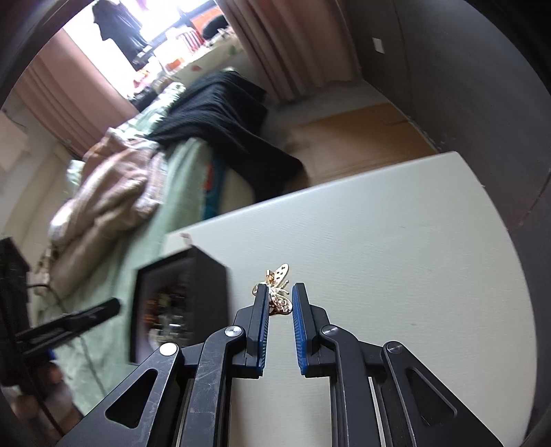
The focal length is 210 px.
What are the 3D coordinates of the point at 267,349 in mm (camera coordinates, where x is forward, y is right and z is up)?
(172, -10, -101)

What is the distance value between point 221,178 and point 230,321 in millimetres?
510

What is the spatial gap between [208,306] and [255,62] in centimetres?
140.4

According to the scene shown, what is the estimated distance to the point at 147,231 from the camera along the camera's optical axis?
0.36 meters

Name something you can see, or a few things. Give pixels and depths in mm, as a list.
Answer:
- gold butterfly brooch (277,285): 144 mm
- box (210,275): 199 mm

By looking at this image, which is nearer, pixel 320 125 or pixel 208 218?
pixel 208 218

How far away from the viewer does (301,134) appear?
104.5cm

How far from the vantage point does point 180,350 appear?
0.06m

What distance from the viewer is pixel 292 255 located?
0.683 ft

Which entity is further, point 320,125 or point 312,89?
point 312,89

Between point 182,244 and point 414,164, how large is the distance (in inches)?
12.67

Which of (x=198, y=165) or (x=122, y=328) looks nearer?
(x=122, y=328)

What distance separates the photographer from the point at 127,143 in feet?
1.52

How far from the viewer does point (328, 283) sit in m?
0.18

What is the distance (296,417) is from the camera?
12.9 cm

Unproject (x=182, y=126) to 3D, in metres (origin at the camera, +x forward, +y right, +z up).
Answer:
(0.520, -0.282, 0.325)

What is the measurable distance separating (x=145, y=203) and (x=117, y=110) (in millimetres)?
1547

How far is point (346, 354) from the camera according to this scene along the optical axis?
6.3 centimetres
